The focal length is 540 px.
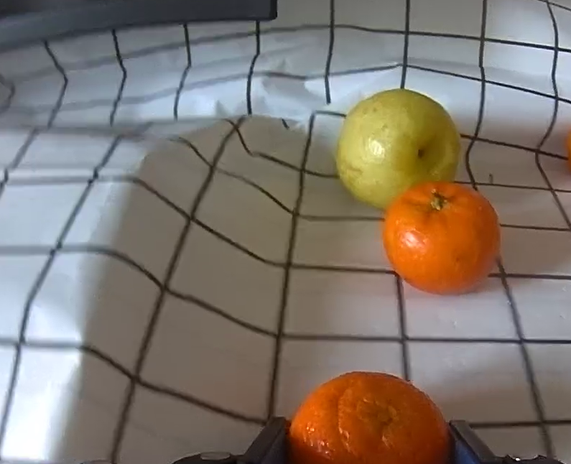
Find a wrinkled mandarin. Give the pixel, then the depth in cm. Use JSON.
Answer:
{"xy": [370, 454], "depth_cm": 11.6}

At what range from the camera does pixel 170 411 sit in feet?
0.523

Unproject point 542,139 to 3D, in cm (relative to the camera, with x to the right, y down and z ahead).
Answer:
(15.1, -5.9, 29.4)

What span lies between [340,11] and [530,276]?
200 millimetres

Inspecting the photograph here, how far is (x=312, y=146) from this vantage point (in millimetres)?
297

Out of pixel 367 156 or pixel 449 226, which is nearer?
pixel 449 226

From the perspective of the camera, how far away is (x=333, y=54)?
0.316m

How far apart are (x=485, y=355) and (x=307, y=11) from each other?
0.235 m

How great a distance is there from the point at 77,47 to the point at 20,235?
0.194 metres

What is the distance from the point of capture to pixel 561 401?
0.167m

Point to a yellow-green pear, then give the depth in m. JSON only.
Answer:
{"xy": [399, 156], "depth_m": 0.228}

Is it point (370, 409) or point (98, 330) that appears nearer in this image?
point (370, 409)

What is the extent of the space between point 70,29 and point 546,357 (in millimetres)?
267

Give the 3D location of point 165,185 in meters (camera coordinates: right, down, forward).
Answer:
(-0.049, -0.020, 0.218)

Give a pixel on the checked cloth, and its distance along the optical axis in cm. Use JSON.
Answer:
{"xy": [4, 274], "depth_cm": 17.8}

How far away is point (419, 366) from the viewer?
0.186 meters

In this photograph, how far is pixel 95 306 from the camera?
6.50 inches

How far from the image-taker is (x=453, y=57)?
0.310 m

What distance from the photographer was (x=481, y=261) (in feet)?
0.649

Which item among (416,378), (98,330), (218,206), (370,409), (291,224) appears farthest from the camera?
(291,224)
